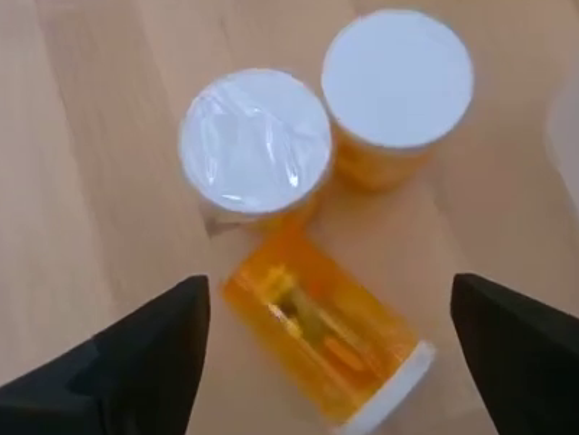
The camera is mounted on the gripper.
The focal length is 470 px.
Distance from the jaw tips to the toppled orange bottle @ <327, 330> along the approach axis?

For the fingertips to be even with the toppled orange bottle @ <327, 330>, the arm must advance 4.0cm.

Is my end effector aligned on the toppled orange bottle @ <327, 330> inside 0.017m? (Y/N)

N

